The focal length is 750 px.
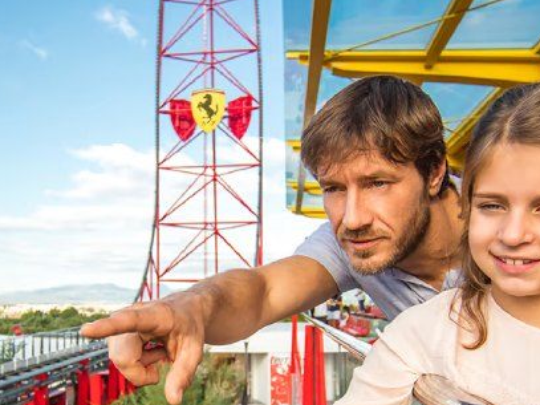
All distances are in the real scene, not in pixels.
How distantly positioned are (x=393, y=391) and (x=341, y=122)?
0.65 metres

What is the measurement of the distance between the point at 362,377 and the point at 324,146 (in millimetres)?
579

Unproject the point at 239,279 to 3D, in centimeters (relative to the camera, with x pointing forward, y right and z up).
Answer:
(160, -7, -17)

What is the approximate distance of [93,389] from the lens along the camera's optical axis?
49.4ft

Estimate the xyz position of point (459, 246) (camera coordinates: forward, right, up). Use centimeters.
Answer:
(166, 41, -9)

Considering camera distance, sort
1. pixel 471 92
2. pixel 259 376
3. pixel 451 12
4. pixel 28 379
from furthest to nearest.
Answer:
pixel 259 376
pixel 28 379
pixel 471 92
pixel 451 12

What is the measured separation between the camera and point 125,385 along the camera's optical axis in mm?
16373

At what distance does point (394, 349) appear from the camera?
1195 mm

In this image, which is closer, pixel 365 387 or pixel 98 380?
pixel 365 387

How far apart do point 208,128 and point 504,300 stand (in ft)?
56.5

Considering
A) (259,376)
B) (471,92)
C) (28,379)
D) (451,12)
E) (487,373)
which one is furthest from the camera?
(259,376)

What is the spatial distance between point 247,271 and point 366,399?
1.93 ft

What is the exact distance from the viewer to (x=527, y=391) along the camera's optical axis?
42.7 inches

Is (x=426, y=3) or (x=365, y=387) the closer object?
(x=365, y=387)

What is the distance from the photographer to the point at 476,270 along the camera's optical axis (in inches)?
50.0

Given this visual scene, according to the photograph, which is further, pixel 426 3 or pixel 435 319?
pixel 426 3

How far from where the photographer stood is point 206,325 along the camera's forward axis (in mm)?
1297

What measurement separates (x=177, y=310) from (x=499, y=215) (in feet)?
1.69

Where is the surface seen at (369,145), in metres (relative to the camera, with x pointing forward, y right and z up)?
(1.57, 0.20, 0.12)

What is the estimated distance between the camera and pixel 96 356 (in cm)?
1569

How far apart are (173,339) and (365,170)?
677mm

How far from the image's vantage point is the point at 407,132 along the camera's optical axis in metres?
1.60

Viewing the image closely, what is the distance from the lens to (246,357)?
19.6 meters
